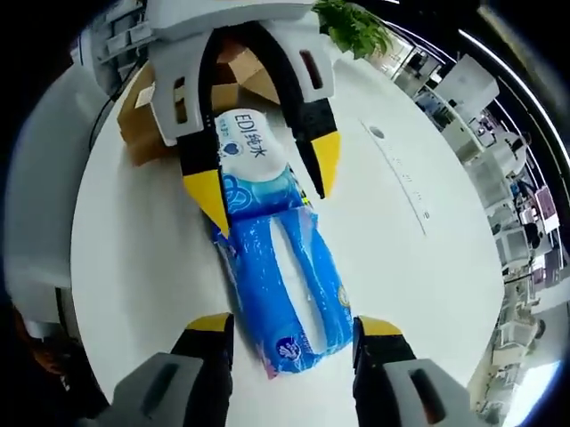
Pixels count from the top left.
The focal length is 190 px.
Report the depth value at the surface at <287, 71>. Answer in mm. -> about 79 mm
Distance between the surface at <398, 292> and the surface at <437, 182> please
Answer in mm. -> about 344 mm
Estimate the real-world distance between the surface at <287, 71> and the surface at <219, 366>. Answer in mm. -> about 154 mm
